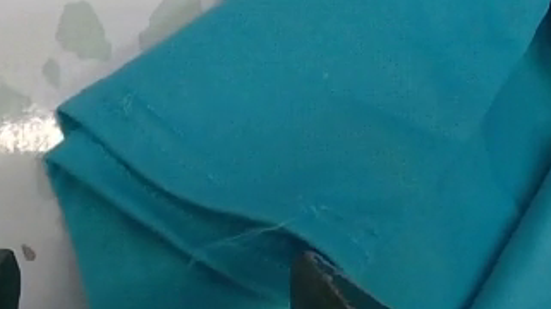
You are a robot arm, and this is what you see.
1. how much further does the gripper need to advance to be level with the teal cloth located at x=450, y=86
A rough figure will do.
Still 73 millimeters.
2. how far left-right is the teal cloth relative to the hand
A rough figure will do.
It's 90 millimeters to the right.
